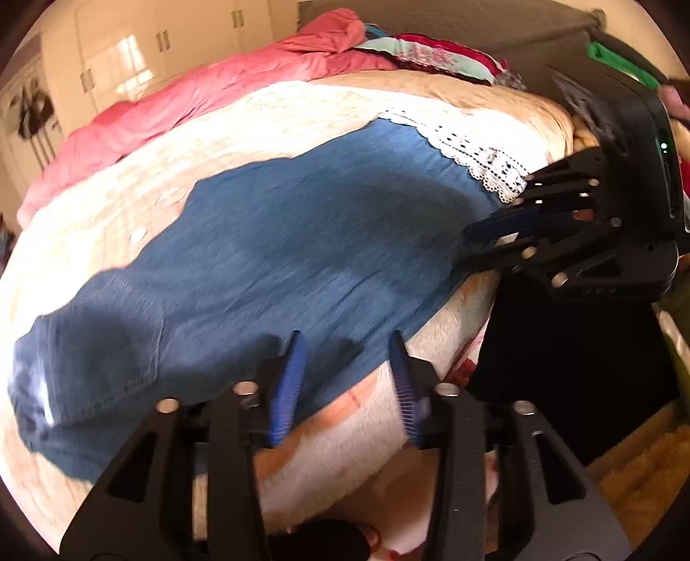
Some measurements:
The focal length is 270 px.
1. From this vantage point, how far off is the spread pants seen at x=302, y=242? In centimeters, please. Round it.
About 18 centimeters
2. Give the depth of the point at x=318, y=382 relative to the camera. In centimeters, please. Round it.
About 13 centimeters
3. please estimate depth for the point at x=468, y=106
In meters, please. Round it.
About 0.45 meters
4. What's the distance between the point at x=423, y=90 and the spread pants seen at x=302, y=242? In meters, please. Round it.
About 0.64 meters
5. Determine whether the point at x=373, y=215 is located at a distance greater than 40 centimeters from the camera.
No
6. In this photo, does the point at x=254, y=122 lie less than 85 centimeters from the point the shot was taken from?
Yes
